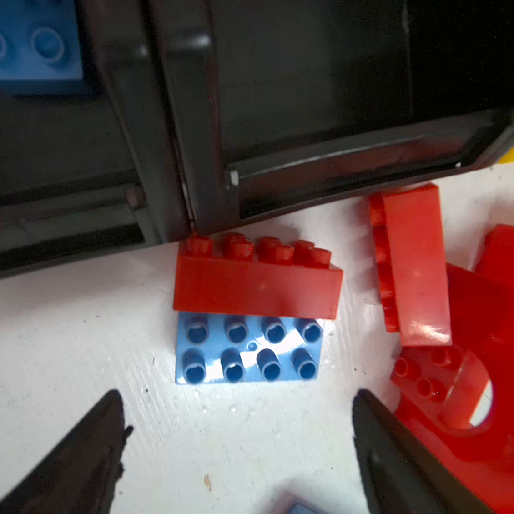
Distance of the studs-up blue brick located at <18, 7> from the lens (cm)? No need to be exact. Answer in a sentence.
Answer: The z-distance from the camera to the studs-up blue brick located at <18, 7> is 9 centimetres.
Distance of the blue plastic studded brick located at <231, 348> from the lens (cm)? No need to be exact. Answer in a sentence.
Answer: The z-distance from the camera to the blue plastic studded brick located at <231, 348> is 13 centimetres.
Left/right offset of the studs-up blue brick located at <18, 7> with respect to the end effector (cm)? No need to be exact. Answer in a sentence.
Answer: Centering the tool tip on the studs-up blue brick located at <18, 7> calls for a sideways translation of 7 centimetres left.
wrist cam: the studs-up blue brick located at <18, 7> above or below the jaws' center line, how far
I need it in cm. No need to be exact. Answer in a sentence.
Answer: Seen from the wrist camera, the studs-up blue brick located at <18, 7> sits off the gripper axis vertically, at 10 centimetres up.
